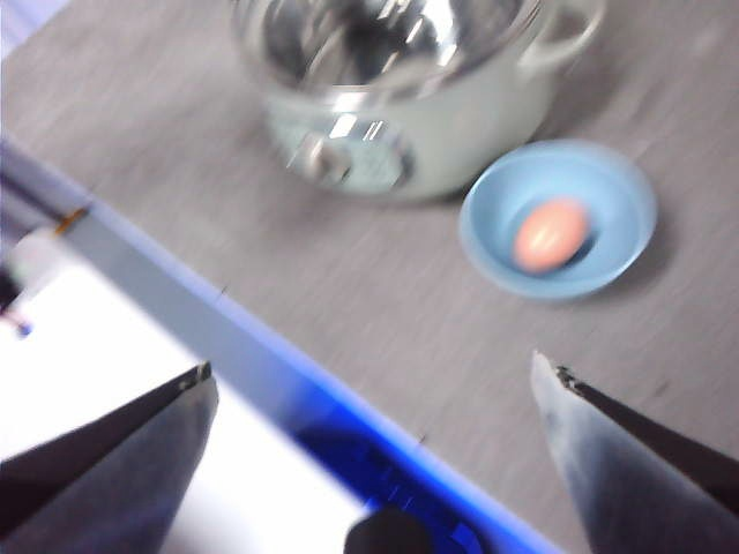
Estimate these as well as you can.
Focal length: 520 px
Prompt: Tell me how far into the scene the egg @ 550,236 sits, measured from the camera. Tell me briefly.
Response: About 14.3 inches.

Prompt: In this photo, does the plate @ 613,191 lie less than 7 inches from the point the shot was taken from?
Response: No.

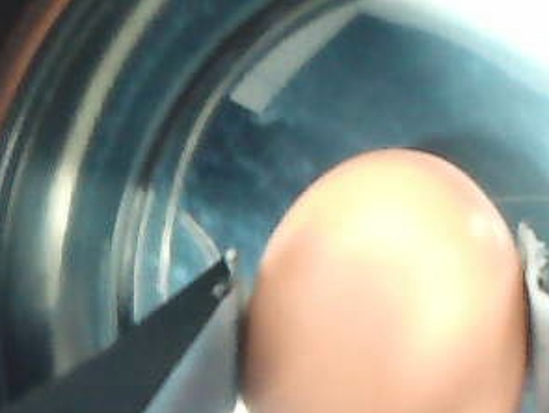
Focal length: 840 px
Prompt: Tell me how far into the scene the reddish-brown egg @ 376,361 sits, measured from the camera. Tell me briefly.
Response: About 4.3 inches.

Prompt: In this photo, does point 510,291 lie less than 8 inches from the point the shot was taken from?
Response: Yes.

